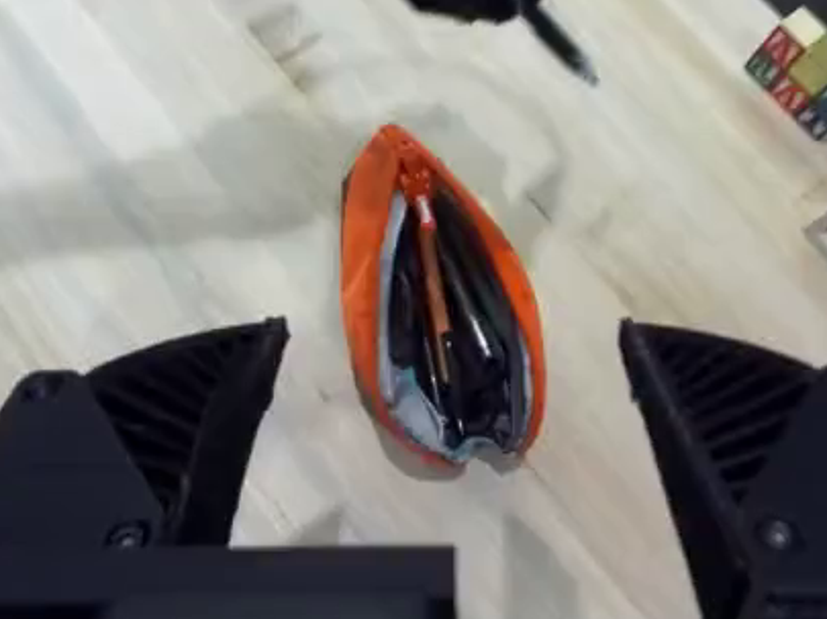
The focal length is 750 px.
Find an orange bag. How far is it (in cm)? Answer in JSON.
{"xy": [452, 374], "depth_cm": 46.8}
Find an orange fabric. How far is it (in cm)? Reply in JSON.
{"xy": [376, 174], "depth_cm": 47.3}
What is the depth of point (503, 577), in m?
0.467
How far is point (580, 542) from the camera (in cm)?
48.2
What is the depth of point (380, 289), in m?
0.435
